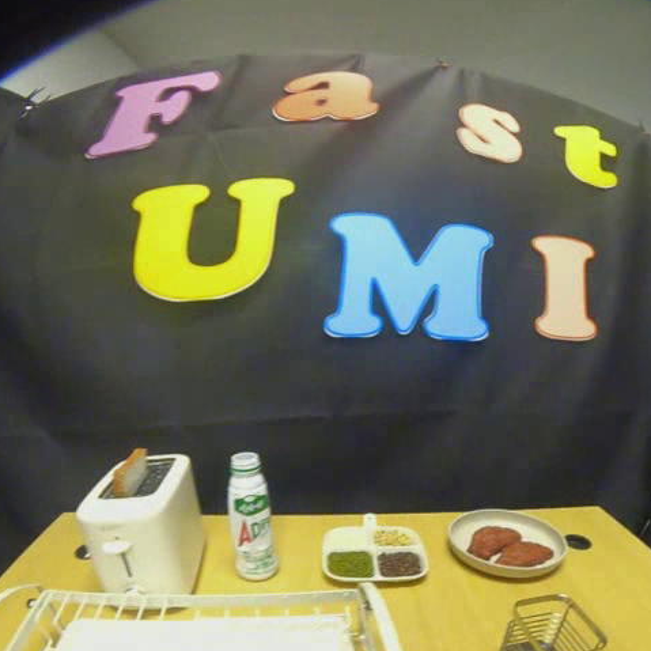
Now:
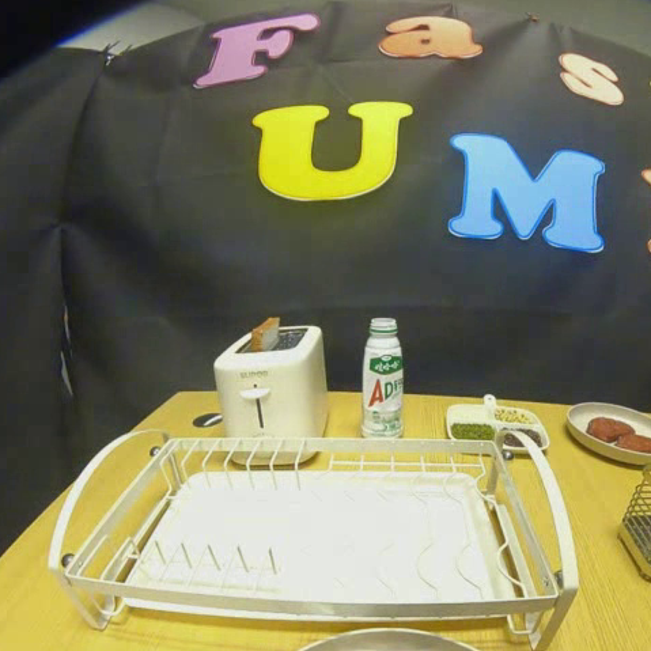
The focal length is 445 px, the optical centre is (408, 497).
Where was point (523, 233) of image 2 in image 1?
[403, 326]
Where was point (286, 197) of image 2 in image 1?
[159, 298]
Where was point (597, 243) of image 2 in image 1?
[481, 330]
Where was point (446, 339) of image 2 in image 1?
[324, 450]
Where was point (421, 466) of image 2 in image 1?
[287, 617]
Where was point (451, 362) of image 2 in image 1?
[331, 475]
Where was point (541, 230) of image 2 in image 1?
[422, 321]
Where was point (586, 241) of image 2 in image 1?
[469, 328]
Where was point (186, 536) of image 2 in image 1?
out of view
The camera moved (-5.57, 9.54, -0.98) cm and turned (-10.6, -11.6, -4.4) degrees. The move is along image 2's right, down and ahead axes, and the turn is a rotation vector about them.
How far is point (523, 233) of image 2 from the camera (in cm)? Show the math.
Same point in image 1: (403, 326)
Lens distortion: too large to triangulate
Depth ~ 74.5 cm
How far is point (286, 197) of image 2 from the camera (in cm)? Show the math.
Same point in image 1: (159, 298)
Lens distortion: too large to triangulate
Depth ~ 66.9 cm
